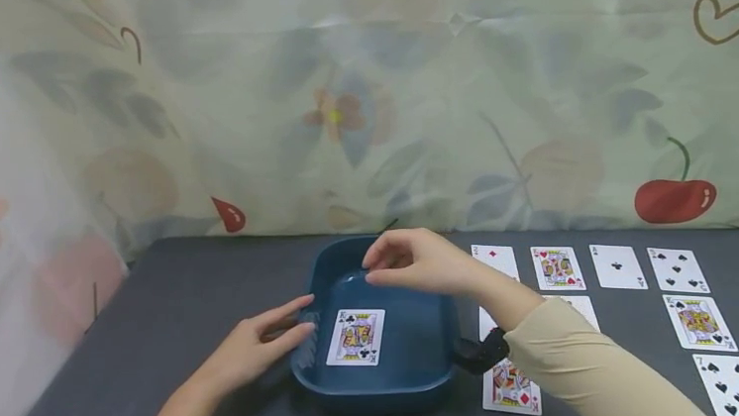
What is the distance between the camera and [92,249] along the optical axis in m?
0.633

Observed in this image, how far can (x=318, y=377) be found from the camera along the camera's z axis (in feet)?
1.647

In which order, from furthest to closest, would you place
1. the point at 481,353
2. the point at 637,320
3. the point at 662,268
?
the point at 662,268
the point at 637,320
the point at 481,353

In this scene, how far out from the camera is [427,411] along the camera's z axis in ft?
1.535

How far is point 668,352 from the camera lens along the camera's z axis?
1.616ft

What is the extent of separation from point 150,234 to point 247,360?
40.1 centimetres

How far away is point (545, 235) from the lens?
0.687m

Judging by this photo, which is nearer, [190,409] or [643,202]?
[190,409]

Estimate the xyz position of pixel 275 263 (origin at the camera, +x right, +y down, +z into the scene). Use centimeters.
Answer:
(-12.7, 8.4, 67.7)

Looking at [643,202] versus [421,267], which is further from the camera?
[643,202]

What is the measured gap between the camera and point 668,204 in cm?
63.8

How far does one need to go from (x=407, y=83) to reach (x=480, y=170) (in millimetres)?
160

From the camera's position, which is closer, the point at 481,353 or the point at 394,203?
the point at 481,353

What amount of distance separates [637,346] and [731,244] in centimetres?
27.1

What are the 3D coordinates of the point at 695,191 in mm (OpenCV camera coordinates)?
(425, -25, 619)

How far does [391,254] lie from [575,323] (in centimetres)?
19.2

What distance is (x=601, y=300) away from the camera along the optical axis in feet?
1.860

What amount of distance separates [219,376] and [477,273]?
242mm

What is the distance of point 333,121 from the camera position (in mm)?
598

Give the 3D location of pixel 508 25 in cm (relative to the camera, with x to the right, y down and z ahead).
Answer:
(14.5, -20.9, 52.4)

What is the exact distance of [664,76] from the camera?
542 mm

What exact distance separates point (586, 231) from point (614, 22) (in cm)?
31.0

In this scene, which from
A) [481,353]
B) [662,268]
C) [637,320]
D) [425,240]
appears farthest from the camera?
[662,268]
